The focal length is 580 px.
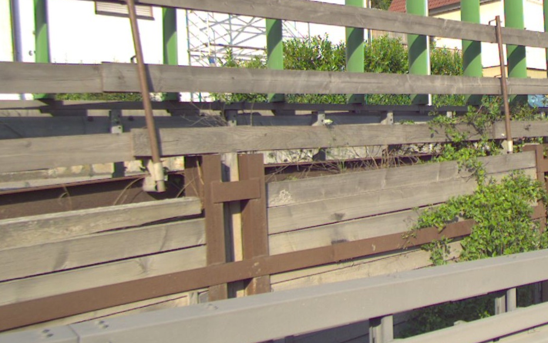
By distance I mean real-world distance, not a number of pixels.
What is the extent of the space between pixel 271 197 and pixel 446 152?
1572mm

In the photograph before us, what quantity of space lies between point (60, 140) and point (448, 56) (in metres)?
14.4

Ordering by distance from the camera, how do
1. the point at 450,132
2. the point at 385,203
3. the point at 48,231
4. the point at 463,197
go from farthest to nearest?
1. the point at 450,132
2. the point at 463,197
3. the point at 385,203
4. the point at 48,231

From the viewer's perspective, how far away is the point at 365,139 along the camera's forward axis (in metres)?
3.99

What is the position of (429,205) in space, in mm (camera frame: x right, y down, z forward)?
(1105, 237, 4029)

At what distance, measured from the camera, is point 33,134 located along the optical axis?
3.05 meters

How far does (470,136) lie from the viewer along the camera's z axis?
4584 millimetres

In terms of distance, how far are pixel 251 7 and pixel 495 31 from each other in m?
2.32

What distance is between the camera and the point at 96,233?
2.94 m

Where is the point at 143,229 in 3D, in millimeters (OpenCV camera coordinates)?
(-625, 274, 3056)

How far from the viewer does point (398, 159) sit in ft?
14.0

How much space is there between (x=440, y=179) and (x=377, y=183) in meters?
0.61

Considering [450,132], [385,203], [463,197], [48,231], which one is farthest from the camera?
[450,132]

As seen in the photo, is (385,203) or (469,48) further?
(469,48)

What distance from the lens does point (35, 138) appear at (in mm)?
3029

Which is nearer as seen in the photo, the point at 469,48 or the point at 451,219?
the point at 451,219

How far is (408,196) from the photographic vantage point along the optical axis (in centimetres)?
396

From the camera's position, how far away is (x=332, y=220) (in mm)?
3612

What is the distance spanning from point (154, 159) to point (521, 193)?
2730mm

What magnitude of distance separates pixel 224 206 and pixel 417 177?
144 cm

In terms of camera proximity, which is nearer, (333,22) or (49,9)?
(49,9)

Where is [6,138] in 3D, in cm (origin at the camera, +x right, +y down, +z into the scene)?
(-133, -16, 326)

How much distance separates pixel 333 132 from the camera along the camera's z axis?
12.7ft
